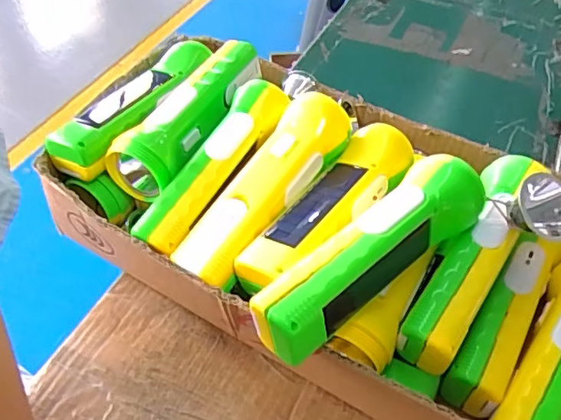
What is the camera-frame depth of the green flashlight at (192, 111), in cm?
43.4
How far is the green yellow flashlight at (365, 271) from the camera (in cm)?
32.7
